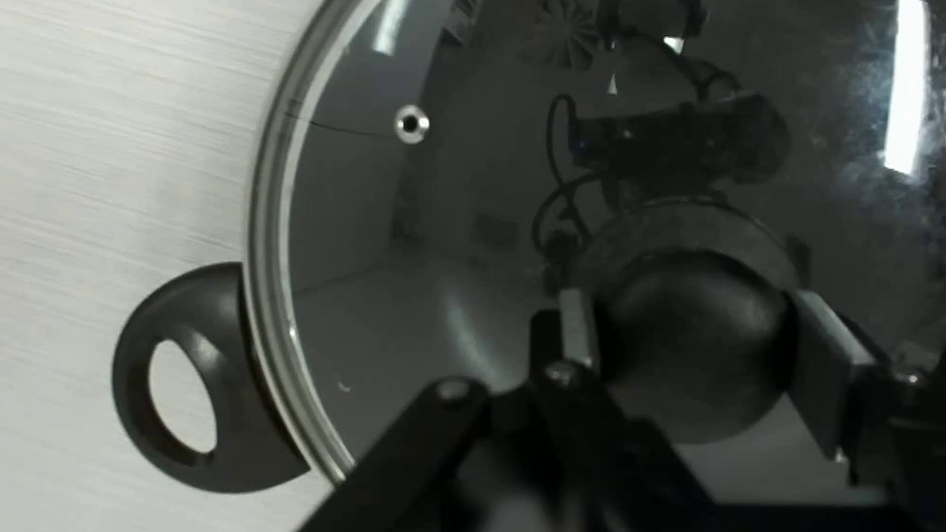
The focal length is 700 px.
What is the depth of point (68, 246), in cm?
36.7
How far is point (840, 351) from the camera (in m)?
0.136
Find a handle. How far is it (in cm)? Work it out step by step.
Location: (188, 314)
Edge pixels: (161, 287), (229, 491)
Size in pixels = √((229 - 161)² + (491 - 287)²) = 215 px
Physical size ≈ 7.8 cm
Depth = focal length × physical size / size in pixels = 700 × 7.8 / 215 = 25.4 cm
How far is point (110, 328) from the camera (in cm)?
37.5
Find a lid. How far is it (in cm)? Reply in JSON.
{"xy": [810, 93], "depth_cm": 20.0}
